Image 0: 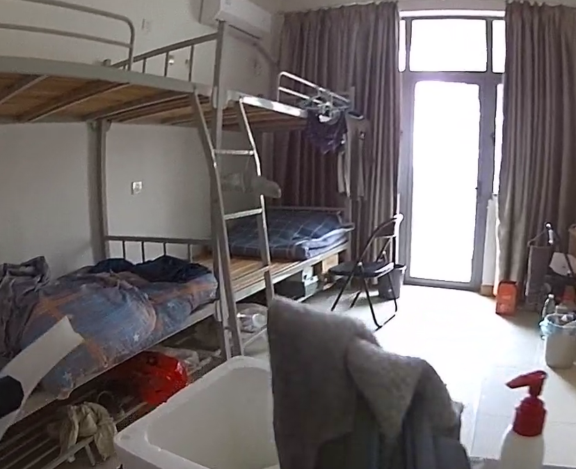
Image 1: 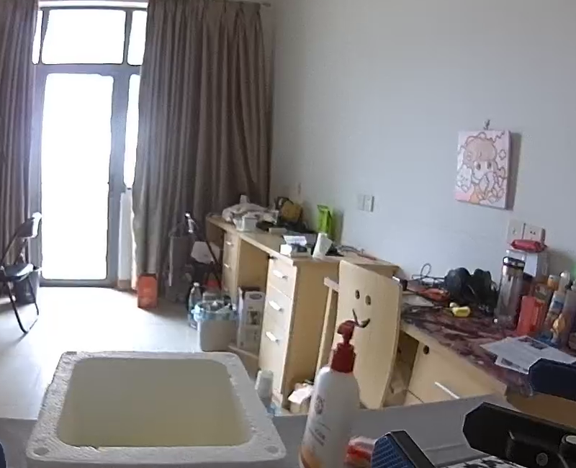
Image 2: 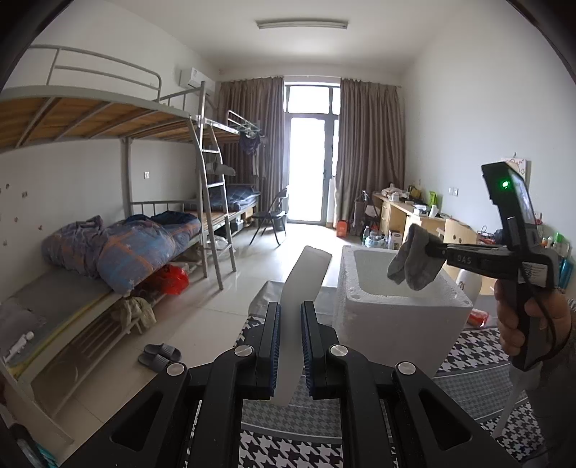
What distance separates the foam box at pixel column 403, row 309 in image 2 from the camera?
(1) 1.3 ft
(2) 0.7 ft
(2) 0.7 ft
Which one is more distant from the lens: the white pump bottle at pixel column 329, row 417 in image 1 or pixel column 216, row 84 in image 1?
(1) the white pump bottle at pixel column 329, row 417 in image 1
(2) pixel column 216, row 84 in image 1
(2) pixel column 216, row 84 in image 1
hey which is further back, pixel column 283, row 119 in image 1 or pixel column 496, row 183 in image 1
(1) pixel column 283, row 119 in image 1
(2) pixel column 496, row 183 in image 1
(1) pixel column 283, row 119 in image 1
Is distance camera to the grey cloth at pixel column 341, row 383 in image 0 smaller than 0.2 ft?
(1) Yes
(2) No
(2) No
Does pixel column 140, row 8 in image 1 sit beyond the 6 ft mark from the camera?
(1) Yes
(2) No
(1) Yes
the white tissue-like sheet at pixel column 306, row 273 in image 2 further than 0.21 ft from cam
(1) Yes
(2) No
(1) Yes
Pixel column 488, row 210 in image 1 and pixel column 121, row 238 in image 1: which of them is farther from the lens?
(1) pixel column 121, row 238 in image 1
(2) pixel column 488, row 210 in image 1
(1) pixel column 121, row 238 in image 1
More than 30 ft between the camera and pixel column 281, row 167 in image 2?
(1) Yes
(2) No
(2) No
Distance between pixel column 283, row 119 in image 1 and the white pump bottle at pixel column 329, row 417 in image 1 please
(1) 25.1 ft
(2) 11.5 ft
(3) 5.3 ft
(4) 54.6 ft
(2) 11.5 ft
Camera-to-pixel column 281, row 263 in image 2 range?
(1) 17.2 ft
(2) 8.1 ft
(2) 8.1 ft
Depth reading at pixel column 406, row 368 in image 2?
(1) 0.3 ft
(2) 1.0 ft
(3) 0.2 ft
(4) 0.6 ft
(3) 0.2 ft
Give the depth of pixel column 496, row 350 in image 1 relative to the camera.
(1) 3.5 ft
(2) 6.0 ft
(1) 3.5 ft
